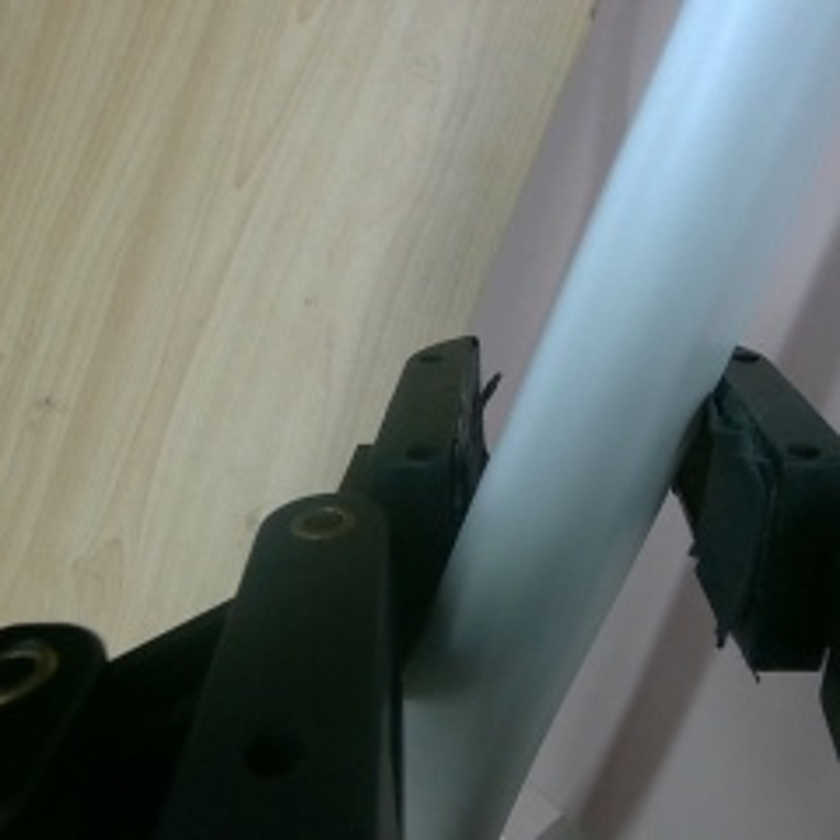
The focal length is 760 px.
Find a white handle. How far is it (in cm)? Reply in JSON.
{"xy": [631, 351], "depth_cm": 8.4}
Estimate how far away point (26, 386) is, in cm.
35.5
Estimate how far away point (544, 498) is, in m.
0.085
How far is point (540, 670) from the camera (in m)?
0.088
